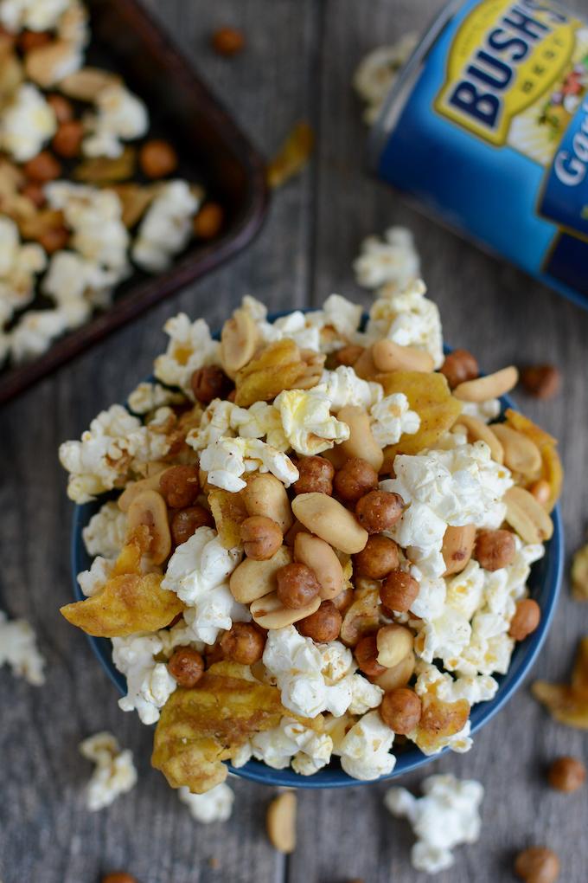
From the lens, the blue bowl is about 13.7 inches away.
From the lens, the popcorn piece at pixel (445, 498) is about 12.8 inches away.
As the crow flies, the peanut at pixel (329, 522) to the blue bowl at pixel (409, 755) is 2.7 inches.
